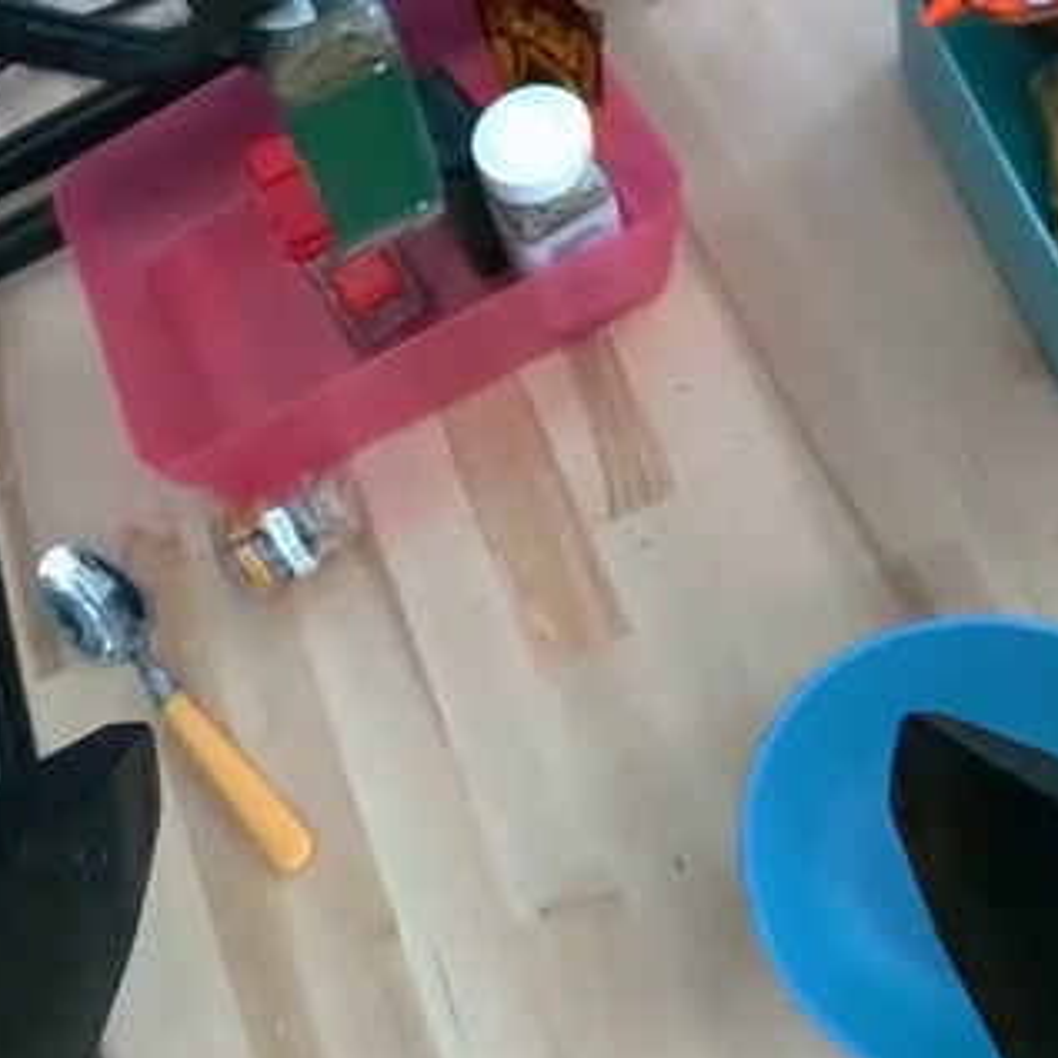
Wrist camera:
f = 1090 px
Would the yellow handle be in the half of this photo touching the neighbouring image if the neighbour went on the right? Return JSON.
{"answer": "no"}

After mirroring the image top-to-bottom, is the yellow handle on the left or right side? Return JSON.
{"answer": "left"}

